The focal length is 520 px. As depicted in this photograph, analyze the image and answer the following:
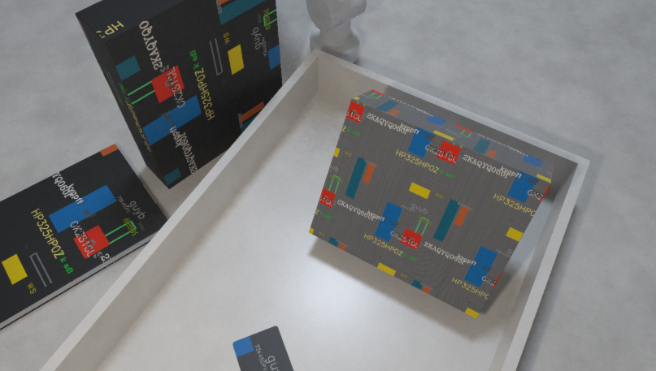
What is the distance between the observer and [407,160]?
551 millimetres

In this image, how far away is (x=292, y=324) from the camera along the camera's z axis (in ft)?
1.985

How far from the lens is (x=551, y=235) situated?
0.595 meters

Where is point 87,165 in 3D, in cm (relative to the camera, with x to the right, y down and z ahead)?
(-32.6, -2.8, 71.1)

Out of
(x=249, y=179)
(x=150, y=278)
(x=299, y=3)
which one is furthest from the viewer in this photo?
(x=299, y=3)

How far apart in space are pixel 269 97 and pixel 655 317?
56.3cm

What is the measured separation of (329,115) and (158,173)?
258 millimetres

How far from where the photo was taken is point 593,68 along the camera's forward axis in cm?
85.1

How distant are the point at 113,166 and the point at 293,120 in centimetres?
25.6

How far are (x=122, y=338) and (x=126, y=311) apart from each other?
0.133ft

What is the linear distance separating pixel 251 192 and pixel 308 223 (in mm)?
90

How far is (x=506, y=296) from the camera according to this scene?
2.060 feet

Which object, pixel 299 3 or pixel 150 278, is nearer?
pixel 150 278

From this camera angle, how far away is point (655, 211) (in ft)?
2.302

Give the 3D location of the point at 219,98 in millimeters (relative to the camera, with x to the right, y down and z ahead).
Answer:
(-138, -110, 663)

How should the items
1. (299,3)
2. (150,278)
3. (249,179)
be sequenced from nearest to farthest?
(150,278), (249,179), (299,3)

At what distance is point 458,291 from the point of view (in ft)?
1.888

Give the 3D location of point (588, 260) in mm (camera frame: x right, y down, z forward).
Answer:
(330, 95, 660)

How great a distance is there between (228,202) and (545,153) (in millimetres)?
415

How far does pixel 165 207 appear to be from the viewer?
69.2cm

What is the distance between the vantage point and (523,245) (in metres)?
0.666

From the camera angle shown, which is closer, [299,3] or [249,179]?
[249,179]
